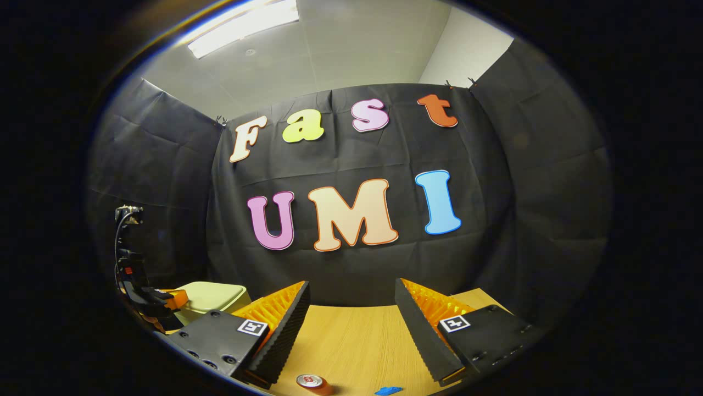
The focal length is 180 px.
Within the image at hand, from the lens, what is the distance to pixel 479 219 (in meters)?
0.611

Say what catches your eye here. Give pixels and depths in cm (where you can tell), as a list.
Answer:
- pop can [312, 383]
- counter [352, 340]: 45.9 cm
- bin [211, 297]

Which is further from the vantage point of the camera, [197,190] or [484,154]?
[197,190]

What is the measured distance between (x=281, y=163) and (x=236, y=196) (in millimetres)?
311

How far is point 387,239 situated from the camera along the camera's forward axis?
0.691 meters

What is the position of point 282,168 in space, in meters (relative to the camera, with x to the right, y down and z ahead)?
(-0.301, -0.247, 0.780)

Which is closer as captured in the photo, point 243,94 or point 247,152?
point 247,152

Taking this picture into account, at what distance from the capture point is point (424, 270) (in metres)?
0.661

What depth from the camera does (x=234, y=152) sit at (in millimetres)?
829

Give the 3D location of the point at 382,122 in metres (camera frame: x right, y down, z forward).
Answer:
(0.161, -0.477, 0.717)

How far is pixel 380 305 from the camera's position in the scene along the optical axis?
2.285 feet

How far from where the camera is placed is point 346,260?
2.368ft

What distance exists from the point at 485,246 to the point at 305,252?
801mm

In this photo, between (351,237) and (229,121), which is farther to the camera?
(229,121)

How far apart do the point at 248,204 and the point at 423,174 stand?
821 mm

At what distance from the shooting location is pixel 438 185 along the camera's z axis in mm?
658

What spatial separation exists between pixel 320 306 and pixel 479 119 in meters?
1.333

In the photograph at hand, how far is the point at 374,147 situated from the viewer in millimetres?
721
